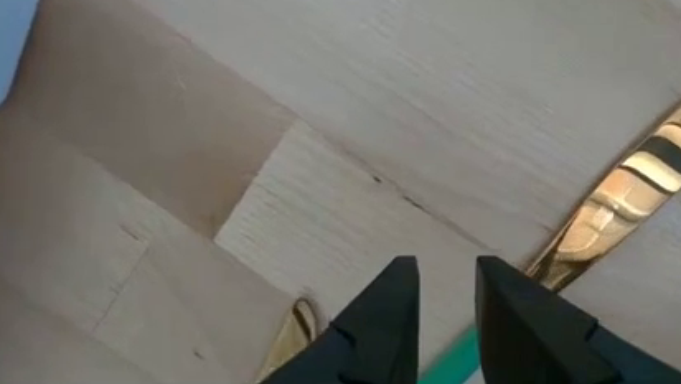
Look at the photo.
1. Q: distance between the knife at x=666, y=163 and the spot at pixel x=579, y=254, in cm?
4 centimetres
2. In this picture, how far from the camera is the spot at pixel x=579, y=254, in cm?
16 centimetres
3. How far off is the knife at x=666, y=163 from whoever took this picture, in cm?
16 centimetres
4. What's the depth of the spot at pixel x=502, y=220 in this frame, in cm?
16 centimetres
